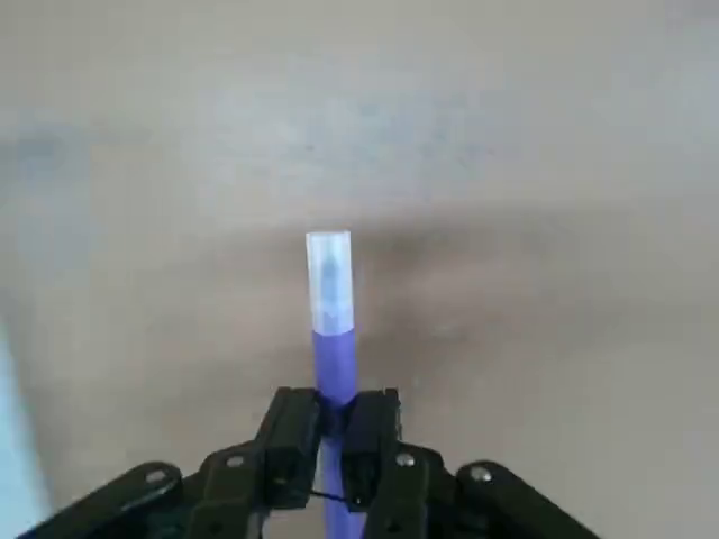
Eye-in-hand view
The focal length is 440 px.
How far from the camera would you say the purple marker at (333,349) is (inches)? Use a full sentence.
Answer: The purple marker at (333,349) appears at a camera distance of 5.5 in.
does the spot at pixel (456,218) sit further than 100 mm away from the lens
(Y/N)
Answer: Y
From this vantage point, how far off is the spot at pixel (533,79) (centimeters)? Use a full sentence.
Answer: From where the picture was taken, the spot at pixel (533,79) is about 24.3 cm away.
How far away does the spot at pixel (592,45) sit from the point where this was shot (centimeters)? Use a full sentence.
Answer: The camera is separated from the spot at pixel (592,45) by 23.9 cm.
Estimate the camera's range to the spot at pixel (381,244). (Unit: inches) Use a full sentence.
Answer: The spot at pixel (381,244) lies at roughly 10.3 in from the camera.
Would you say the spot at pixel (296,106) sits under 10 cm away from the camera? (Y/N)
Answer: N
